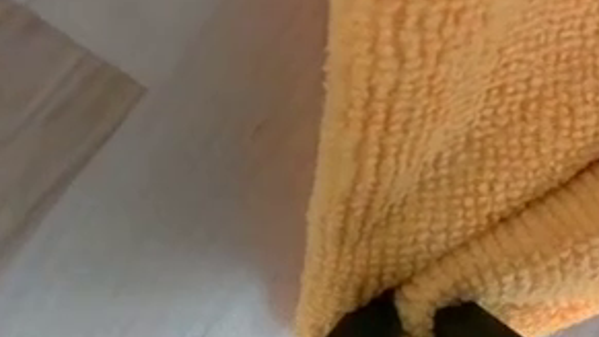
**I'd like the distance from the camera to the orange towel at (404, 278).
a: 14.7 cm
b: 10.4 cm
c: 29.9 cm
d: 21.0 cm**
b

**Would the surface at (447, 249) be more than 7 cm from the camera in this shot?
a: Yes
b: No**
a

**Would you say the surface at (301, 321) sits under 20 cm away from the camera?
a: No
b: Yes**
b

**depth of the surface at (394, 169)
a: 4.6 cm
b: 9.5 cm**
b

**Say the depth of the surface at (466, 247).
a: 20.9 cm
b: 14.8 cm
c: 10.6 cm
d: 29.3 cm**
c

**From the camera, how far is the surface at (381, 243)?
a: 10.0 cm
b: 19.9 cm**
a

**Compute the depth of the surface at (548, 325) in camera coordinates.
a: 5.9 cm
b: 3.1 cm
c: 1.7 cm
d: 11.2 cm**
d

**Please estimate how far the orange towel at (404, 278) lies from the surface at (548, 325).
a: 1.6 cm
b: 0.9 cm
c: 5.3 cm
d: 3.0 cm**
d

